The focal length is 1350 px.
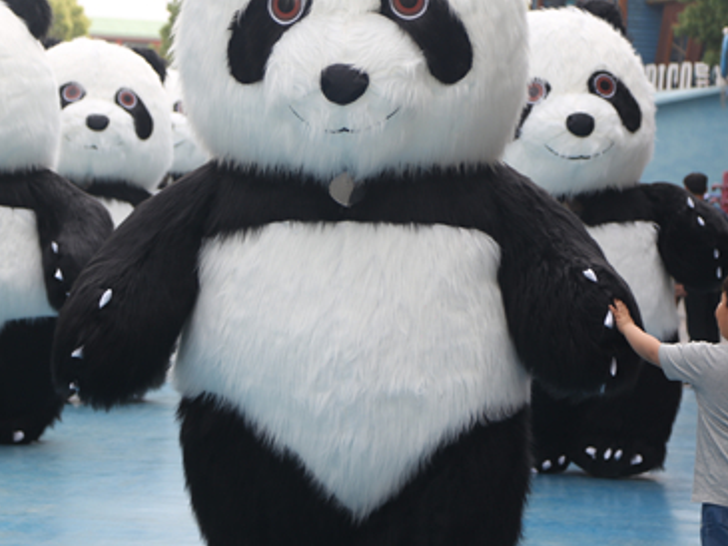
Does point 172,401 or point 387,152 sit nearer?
point 387,152

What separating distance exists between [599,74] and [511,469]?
326cm

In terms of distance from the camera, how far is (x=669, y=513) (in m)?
6.00

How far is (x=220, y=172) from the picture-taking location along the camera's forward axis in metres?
4.19

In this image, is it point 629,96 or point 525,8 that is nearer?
point 525,8

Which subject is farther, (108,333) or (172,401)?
(172,401)

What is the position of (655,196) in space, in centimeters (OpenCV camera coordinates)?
(148, -39, 678)

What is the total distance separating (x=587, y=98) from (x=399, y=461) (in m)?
3.27

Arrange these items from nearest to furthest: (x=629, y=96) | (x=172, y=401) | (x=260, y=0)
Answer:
(x=260, y=0) → (x=629, y=96) → (x=172, y=401)

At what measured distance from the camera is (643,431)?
266 inches

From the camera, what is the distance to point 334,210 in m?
4.00

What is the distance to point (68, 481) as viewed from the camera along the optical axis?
6.55 metres

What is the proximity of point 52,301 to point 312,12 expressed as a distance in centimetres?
357

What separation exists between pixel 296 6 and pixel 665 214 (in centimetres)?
335

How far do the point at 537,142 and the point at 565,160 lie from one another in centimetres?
17

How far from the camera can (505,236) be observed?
13.4ft

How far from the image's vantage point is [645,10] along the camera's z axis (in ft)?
115

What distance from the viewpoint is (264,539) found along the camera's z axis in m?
4.06

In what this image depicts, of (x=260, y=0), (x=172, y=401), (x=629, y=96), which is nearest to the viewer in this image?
(x=260, y=0)

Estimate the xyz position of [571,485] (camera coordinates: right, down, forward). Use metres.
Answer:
(1.02, 1.04, 6.60)

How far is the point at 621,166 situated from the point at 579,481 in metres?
1.59

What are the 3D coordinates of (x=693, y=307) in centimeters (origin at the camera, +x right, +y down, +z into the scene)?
(268, 28, 1086)

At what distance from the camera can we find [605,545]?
5.37 metres
